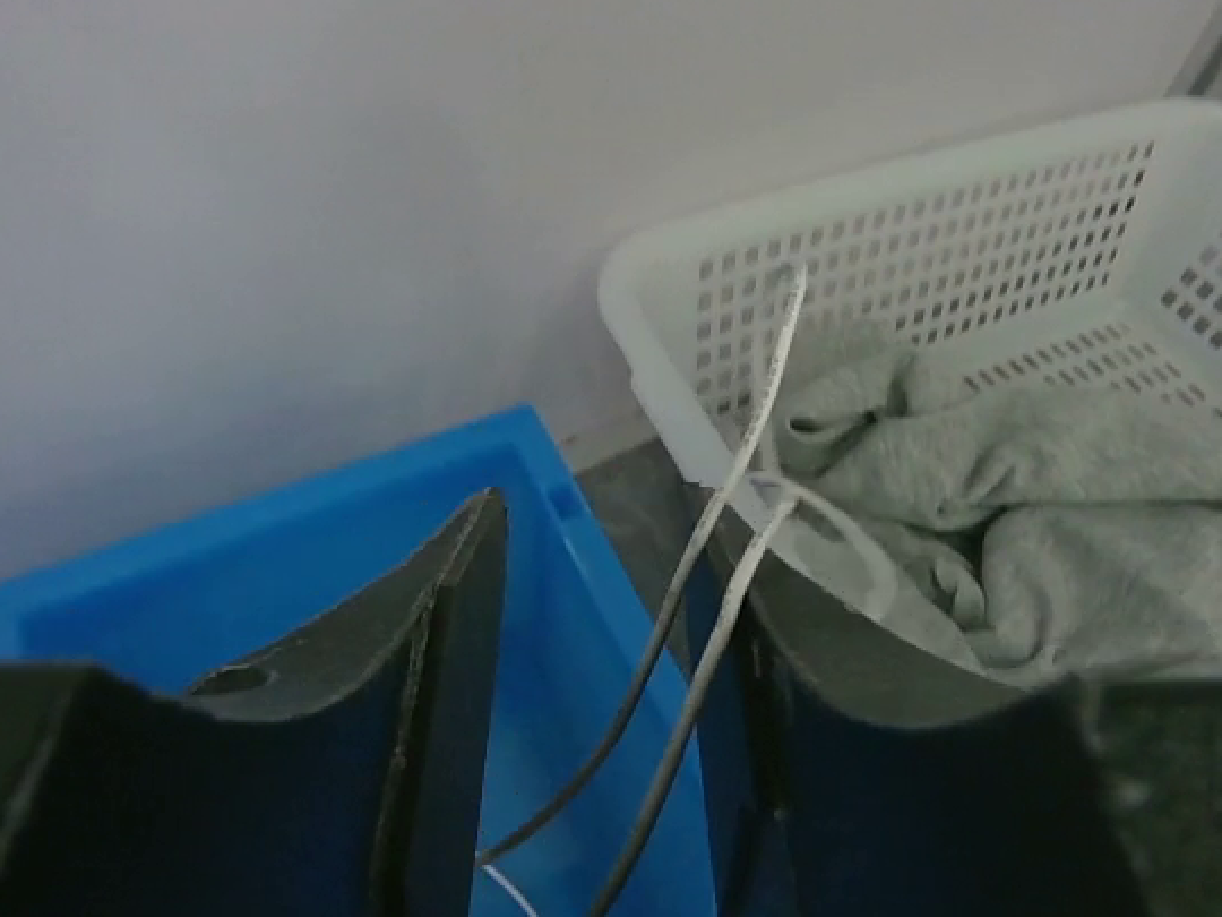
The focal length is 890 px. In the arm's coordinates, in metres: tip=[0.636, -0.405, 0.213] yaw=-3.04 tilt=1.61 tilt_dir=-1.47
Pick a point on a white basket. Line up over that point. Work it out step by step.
White basket: at (1125, 247)
Spot straight below the gripper: (570, 835)
Offset right in the picture ≈ 0.278 m
Offset up in the picture ≈ 0.271 m
Picture right, in the arm's axes = (cos(yaw), sin(yaw)) = (cos(-3.04), sin(-3.04)) = (-0.995, -0.101)
Picture up, in the arm's axes = (-sin(yaw), cos(yaw)) = (0.101, -0.995)
Move = offset right × picture right + offset up × picture up = 0.278 × (-0.995, -0.101) + 0.271 × (0.101, -0.995) = (-0.249, -0.298) m
New position = tip + move = (0.636, -0.405) + (-0.249, -0.298) = (0.387, -0.703) m
Length of the move = √((-0.249)² + (-0.298)²) = 0.388 m
Lined up already (within 0.02 m)? 0.388 ≥ 0.02, so no
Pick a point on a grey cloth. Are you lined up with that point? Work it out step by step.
Grey cloth: at (1071, 530)
Spot straight below the gripper: (570, 835)
Offset right in the picture ≈ 0.161 m
Offset up in the picture ≈ 0.075 m
Picture right, in the arm's axes = (cos(yaw), sin(yaw)) = (cos(-3.04), sin(-3.04)) = (-0.995, -0.101)
Picture up, in the arm's axes = (-sin(yaw), cos(yaw)) = (0.101, -0.995)
Move = offset right × picture right + offset up × picture up = 0.161 × (-0.995, -0.101) + 0.075 × (0.101, -0.995) = (-0.153, -0.091) m
New position = tip + move = (0.636, -0.405) + (-0.153, -0.091) = (0.483, -0.496) m
Length of the move = √((-0.153)² + (-0.091)²) = 0.178 m
Lined up (within 0.02 m)? 0.178 ≥ 0.02, so no
